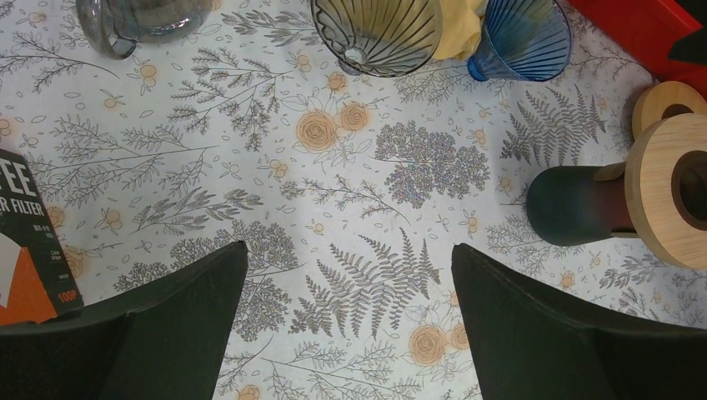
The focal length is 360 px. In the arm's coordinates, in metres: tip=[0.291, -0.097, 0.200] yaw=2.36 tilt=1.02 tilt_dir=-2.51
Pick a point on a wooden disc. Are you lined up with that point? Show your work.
Wooden disc: pixel (666, 160)
Spot straight below the gripper: (300, 248)
Offset right in the picture ≈ 0.251 m
Offset up in the picture ≈ 0.065 m
Picture right, in the arm's axes = (cos(yaw), sin(yaw)) = (cos(2.36), sin(2.36)) = (-0.710, 0.704)
Picture up, in the arm's axes = (-sin(yaw), cos(yaw)) = (-0.704, -0.710)
Move = offset right * picture right + offset up * picture up = 0.251 * (-0.710, 0.704) + 0.065 * (-0.704, -0.710) = (-0.224, 0.131) m
Target = tip + move = (0.291, -0.097) + (-0.224, 0.131) = (0.067, 0.034) m
Length of the move = sqrt((-0.224)^2 + 0.131^2) = 0.259 m
Lined up (within 0.02 m)? 0.259 >= 0.02, so no
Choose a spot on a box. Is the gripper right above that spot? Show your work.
Box: pixel (40, 295)
Spot straight below the gripper: (300, 248)
Offset right in the picture ≈ -0.180 m
Offset up in the picture ≈ -0.033 m
Picture right, in the arm's axes = (cos(yaw), sin(yaw)) = (cos(2.36), sin(2.36)) = (-0.710, 0.704)
Picture up, in the arm's axes = (-sin(yaw), cos(yaw)) = (-0.704, -0.710)
Move = offset right * picture right + offset up * picture up = -0.180 * (-0.710, 0.704) + (-0.033) * (-0.704, -0.710) = (0.151, -0.103) m
Target = tip + move = (0.291, -0.097) + (0.151, -0.103) = (0.442, -0.200) m
Length of the move = sqrt(0.151^2 + (-0.103)^2) = 0.183 m
Lined up (within 0.02 m)? 0.183 >= 0.02, so no
